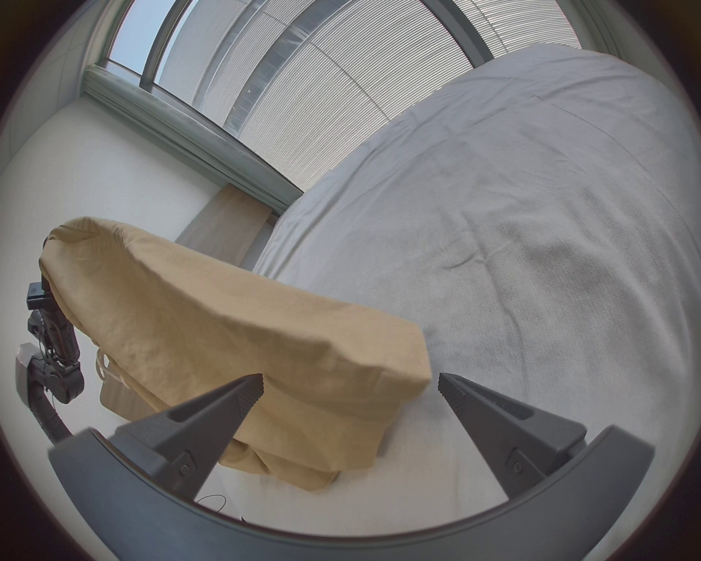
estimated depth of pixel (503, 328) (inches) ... 5
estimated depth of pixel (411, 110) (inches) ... 24
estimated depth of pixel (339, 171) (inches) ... 31
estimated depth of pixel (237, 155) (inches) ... 37
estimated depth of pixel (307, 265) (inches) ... 19
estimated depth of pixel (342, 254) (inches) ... 15
